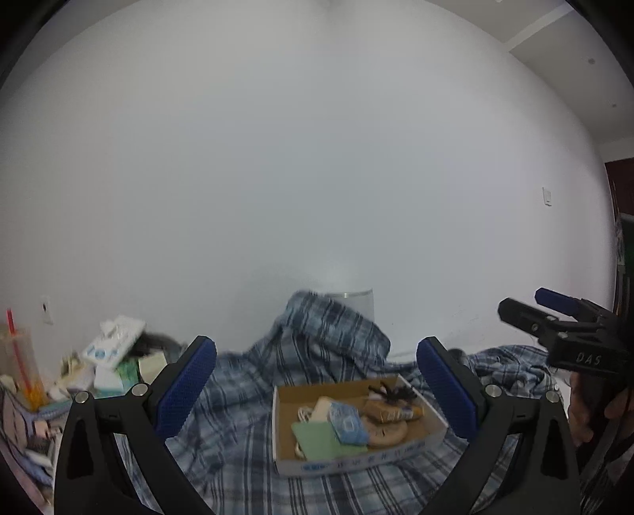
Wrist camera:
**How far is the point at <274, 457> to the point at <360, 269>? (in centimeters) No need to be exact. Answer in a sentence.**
The estimated distance from the point at <360, 269> to the point at <274, 457> is 46 centimeters.

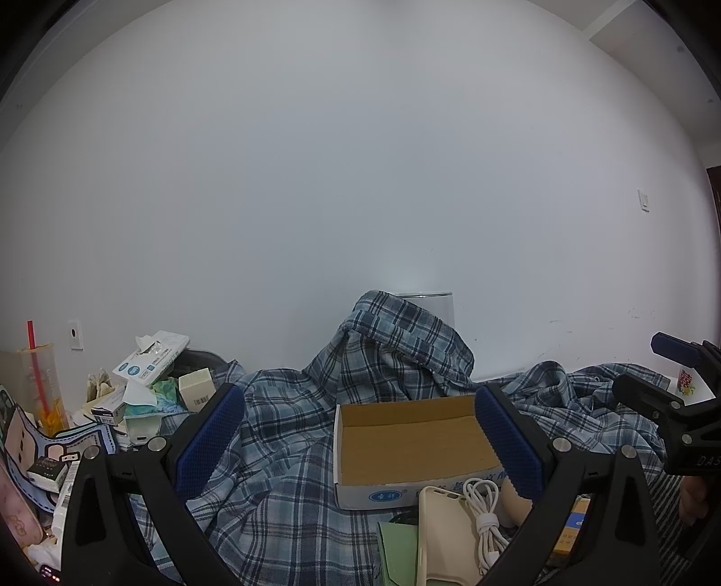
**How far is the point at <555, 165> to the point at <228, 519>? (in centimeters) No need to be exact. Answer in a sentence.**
The estimated distance from the point at <228, 519> to the point at <555, 165> is 99 centimeters.

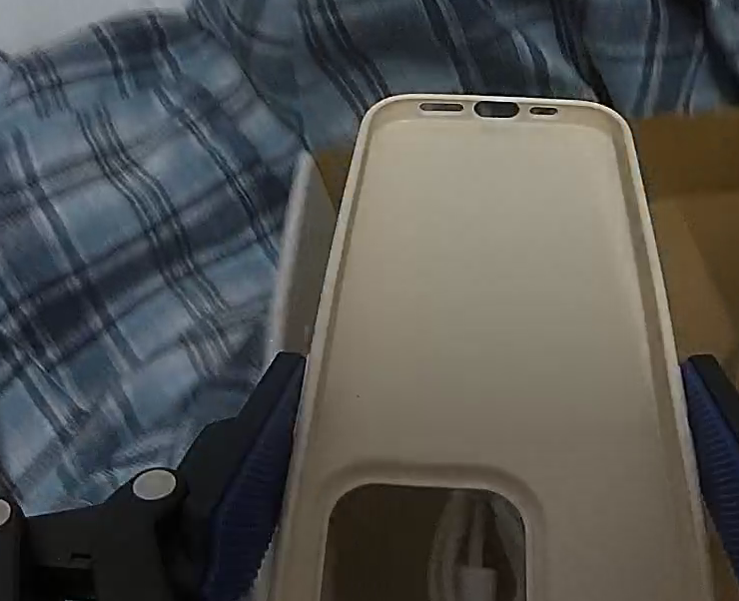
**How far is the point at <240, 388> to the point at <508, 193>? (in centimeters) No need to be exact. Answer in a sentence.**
The estimated distance from the point at <508, 193> to the point at <240, 388> is 10 centimeters.

